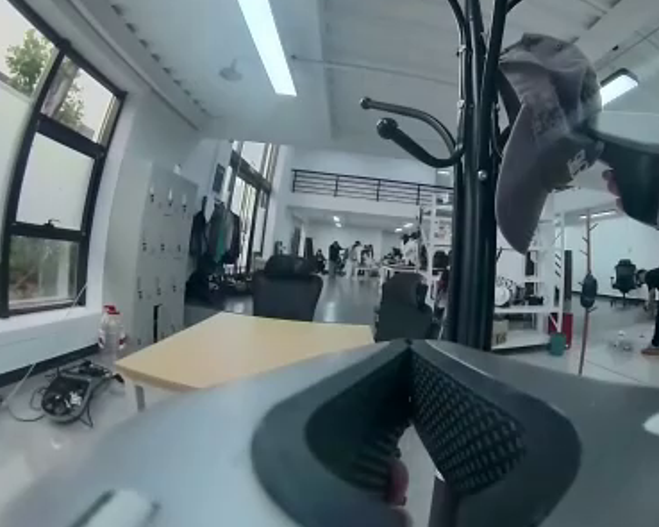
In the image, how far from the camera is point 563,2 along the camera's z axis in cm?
72.2

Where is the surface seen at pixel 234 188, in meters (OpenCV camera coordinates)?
(-1.816, -1.348, 5.016)

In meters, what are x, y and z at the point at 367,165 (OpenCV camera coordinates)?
(0.648, -1.823, 4.754)

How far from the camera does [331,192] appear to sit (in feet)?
15.767

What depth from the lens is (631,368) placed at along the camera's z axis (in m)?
1.806

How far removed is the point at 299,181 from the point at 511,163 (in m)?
4.897

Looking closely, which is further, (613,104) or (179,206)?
(179,206)

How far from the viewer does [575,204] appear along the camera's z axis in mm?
3363

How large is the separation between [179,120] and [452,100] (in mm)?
3337

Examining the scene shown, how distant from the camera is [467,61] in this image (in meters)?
0.254

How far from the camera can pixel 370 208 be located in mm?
4716

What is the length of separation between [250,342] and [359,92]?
96.22 inches

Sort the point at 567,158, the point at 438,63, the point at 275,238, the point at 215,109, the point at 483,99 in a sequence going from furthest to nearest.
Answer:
the point at 275,238 > the point at 215,109 > the point at 438,63 > the point at 483,99 > the point at 567,158

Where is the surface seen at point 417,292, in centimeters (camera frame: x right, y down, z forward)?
(41.1, 14.6, 125.0)

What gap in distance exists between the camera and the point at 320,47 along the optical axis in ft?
5.258

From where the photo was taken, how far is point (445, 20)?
1.240 m

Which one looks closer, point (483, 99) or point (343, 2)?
point (483, 99)

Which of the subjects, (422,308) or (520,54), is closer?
(520,54)

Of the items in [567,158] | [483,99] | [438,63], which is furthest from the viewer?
[438,63]

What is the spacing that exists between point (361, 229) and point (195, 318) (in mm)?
3117

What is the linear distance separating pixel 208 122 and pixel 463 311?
4239 mm

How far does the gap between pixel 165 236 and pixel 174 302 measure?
77.5cm

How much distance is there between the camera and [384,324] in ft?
4.967
